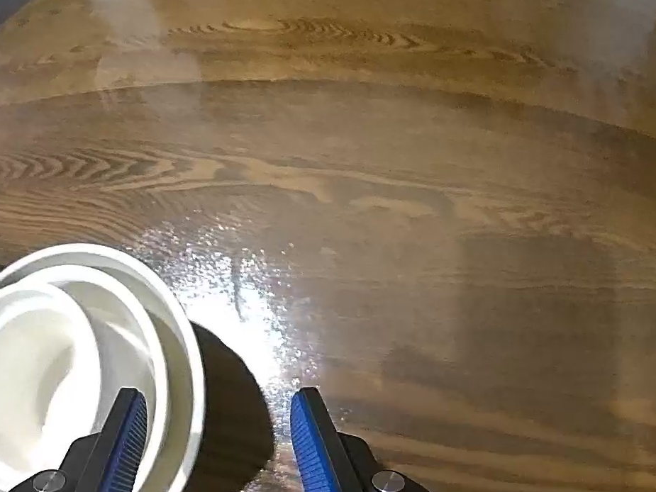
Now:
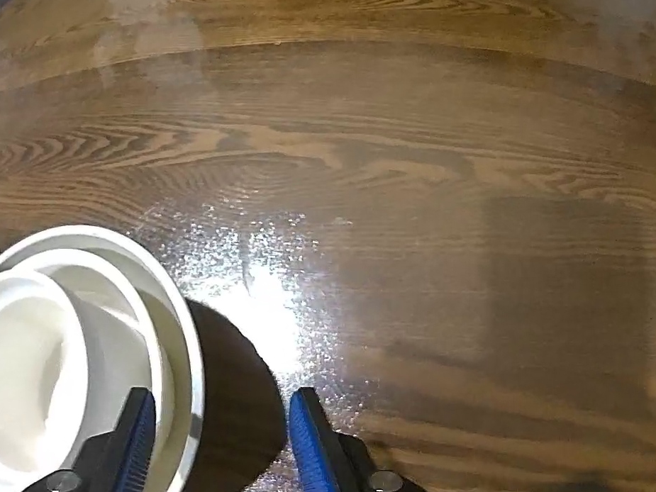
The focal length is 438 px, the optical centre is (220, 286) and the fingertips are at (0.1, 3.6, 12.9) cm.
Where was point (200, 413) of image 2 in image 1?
[200, 424]
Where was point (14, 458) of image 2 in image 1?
[16, 461]
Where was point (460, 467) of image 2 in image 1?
[438, 477]
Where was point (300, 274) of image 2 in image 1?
[288, 298]
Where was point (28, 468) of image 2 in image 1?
[25, 471]
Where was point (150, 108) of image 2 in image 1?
[151, 135]
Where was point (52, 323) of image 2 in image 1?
[57, 335]
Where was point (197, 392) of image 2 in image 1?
[199, 404]
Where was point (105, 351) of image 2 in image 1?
[113, 365]
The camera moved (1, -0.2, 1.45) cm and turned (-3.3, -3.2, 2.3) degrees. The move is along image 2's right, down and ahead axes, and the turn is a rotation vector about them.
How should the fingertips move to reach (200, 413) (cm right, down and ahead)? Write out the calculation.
Same point in image 1: (200, 424)
Lens distortion: small
Corrected for the turn = (200, 424) rotated by (3.3, 3.2, -2.3) degrees = (230, 397)
Parallax in x = 230 - 200 = 30 px
Pixels from centre = 230 - 220 = 10 px
Depth = (focal length × move right - pixels from centre × move ahead) / parallax = (438 × 1 - 10 × 1.45) / 30 = (438 - 14.5) / 30 = 423.5 / 30 = 14.1 cm
Right of the camera = (x - centre x) × depth / focal length = (200 - 220) × 14.1 / 438 = -0.6 cm
Down from the camera = (y - centre y) × depth / focal length = (413 - 286) × 14.1 / 438 = 4.1 cm
From the fingertips = (right, down, depth) - fingertips = (-0.6, 4.1, 14.1) - (0.1, 3.6, 12.9) = (-0.7, 0.5, 1.2) cm
Is that point where the fingertips would close? maybe
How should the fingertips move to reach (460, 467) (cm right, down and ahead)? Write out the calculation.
Same point in image 1: (438, 477)
Lens distortion: significant, but it mostly cancels in the depth
Corrected for the turn = (438, 477) rotated by (3.3, 3.2, -2.3) degrees = (471, 444)
Parallax in y = 444 - 467 = -23 px
Pixels from centre = 444 - 286 = 158 px
Depth = (focal length × move down - pixels from centre × move ahead) / parallax = (438 × (-0.2) - 158 × 1.45) / (-23) = (-87.6 - 229.1) / (-23) = -316.7 / (-23) = 13.8 cm
Right of the camera ≈ 9.1 cm
Down from the camera ≈ 6.9 cm
From the fingertips = (right, down, depth) - fingertips = (9.1, 6.9, 13.8) - (0.1, 3.6, 12.9) = (9.0, 3.3, 0.9) cm
Is that point where the fingertips would close? no
